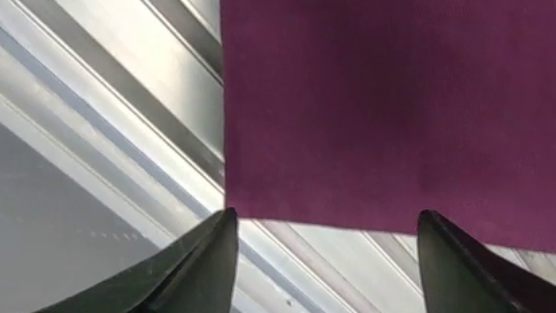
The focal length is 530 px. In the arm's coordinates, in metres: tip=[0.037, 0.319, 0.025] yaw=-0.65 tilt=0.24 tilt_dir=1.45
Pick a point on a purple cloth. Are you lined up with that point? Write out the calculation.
Purple cloth: at (486, 27)
Where the gripper would land: (333, 186)
Error right in the image ≈ 0.036 m
Error up in the image ≈ 0.055 m
Image right, in the arm's axes = (cos(yaw), sin(yaw)) = (cos(-0.65), sin(-0.65)) = (0.796, -0.605)
Image up, in the arm's axes = (-sin(yaw), cos(yaw)) = (0.605, 0.796)
Move = error right × image right + error up × image up = 0.036 × (0.796, -0.605) + 0.055 × (0.605, 0.796) = (0.062, 0.022) m
Goal = tip + move = (0.037, 0.319) + (0.062, 0.022) = (0.099, 0.341) m
Length of the move = √(0.062² + 0.022²) = 0.066 m
Lined up (within 0.02 m)? 0.066 ≥ 0.02, so no
